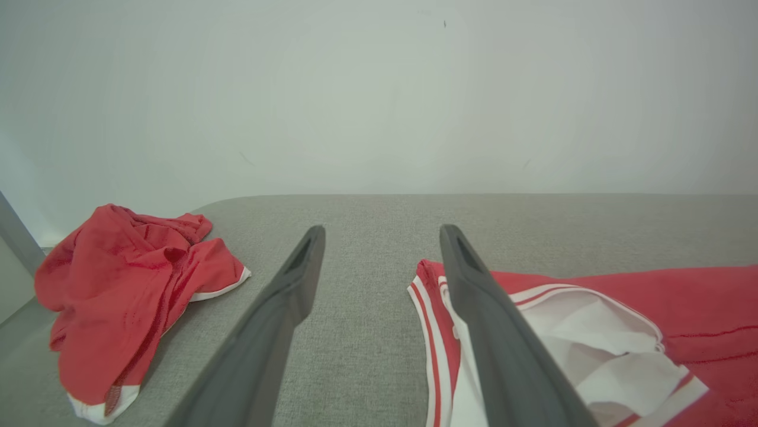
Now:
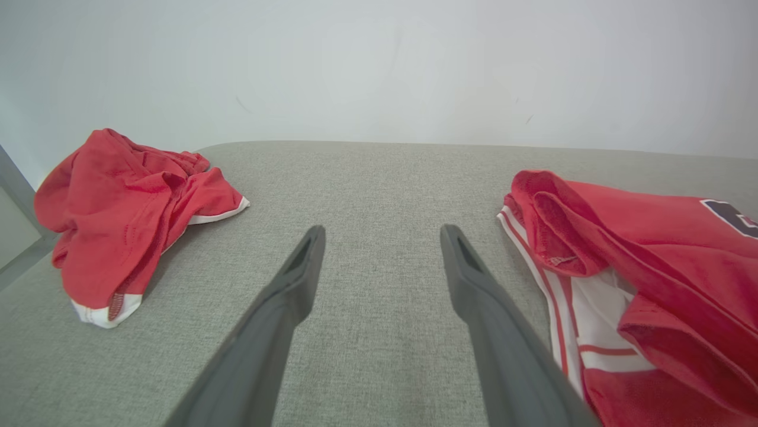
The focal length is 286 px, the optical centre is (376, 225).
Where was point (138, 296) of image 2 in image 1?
[136, 387]
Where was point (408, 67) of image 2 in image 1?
[406, 120]
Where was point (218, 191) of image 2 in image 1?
[220, 265]
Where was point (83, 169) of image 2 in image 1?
[85, 249]
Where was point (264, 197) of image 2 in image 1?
[265, 265]
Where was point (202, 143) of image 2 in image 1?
[206, 195]
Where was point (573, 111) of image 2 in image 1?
[569, 154]
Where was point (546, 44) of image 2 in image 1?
[538, 93]
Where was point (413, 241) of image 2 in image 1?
[418, 315]
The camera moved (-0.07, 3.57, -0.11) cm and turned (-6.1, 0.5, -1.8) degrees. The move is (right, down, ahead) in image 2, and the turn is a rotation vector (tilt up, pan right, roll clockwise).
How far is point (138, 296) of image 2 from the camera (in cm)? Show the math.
Same point in image 1: (136, 387)
Lens distortion: too large to triangulate
Depth by eye ≈ 20.0 cm
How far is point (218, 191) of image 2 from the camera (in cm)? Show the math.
Same point in image 1: (220, 265)
Lens distortion: small
Without the rotation = (220, 265) rotated by (6.1, -0.5, 1.8) degrees = (217, 229)
Parallax in y = 229 − 191 = 38 px
Pixels from centre = 229 − 225 = 4 px
Depth = (focal length × move down − pixels from centre × move ahead) / parallax = (286 × 3.57 − 4 × (-0.11)) / 38 = (1021.02 − (-0.44)) / 38 = 1021.46 / 38 = 26.9 cm
